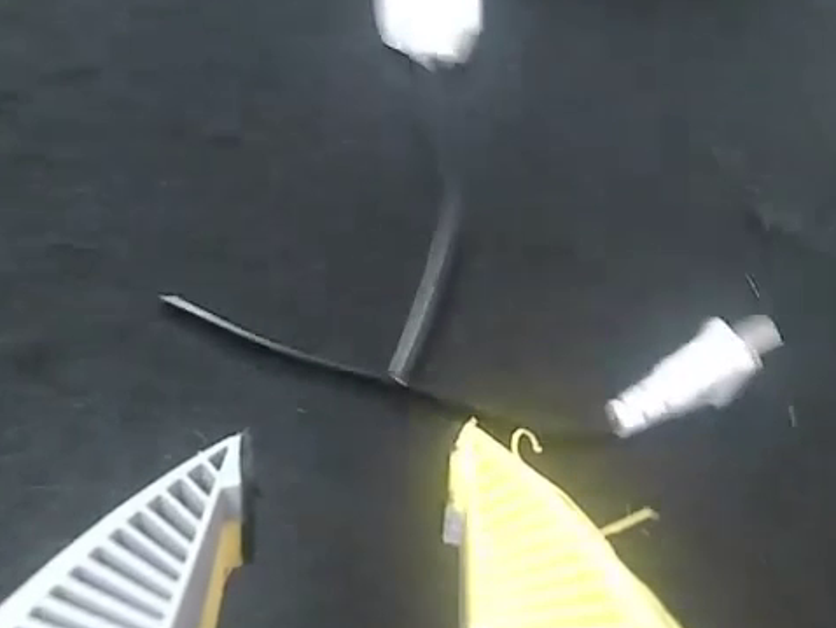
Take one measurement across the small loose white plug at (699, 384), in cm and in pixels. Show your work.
True span ≈ 2.0 cm
Endpoints: (673, 352), (717, 406)
Apparent span = √((717 − 673)² + (406 − 352)²) = 70 px
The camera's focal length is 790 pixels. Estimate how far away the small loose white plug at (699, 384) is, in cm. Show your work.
Distance from the camera = focal length × true span ÷ apparent span = 790 × 2.0 ÷ 70 = 22.6 cm
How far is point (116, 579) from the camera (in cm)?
8.6
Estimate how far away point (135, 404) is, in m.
0.20
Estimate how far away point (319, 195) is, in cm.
24.6
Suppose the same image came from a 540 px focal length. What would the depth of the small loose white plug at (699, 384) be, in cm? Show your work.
Distance from the camera = focal length × true span ÷ apparent span = 540 × 2.0 ÷ 70 = 15.4 cm
